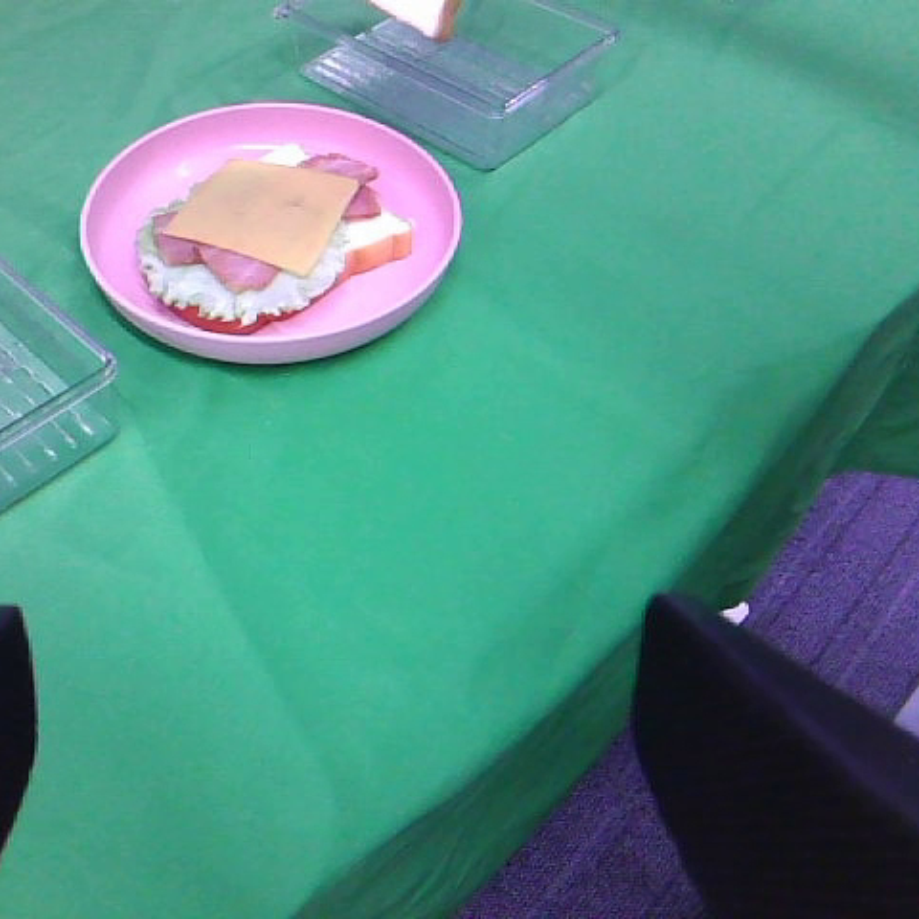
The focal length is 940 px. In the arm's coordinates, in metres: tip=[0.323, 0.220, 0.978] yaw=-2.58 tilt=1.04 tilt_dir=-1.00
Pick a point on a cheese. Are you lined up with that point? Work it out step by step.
Cheese: at (268, 211)
Spot straight below the gripper: below the image
Gap right in the image: about -0.031 m
Gap up in the image: about 0.362 m
Image right, in the arm's axes = (cos(yaw), sin(yaw)) = (cos(-2.58), sin(-2.58)) = (-0.846, -0.533)
Image up, in the arm's axes = (-sin(yaw), cos(yaw)) = (0.533, -0.846)
Move = gap right * image right + gap up * image up = -0.031 * (-0.846, -0.533) + 0.362 * (0.533, -0.846) = (0.219, -0.290) m
Goal = tip + move = (0.323, 0.220) + (0.219, -0.290) = (0.542, -0.070) m
Length of the move = sqrt(0.219^2 + (-0.290)^2) = 0.363 m
Lined up (within 0.02 m)? 0.363 >= 0.02, so no
